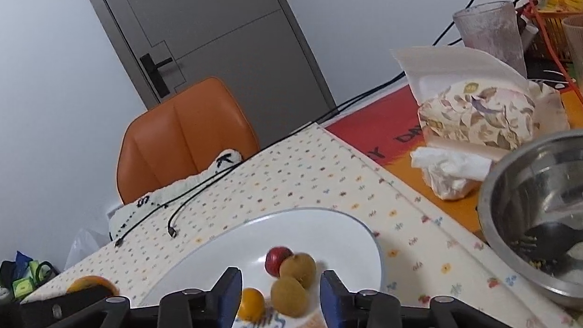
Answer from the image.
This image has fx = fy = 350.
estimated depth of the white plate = 10 in
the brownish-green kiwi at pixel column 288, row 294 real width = 1 in
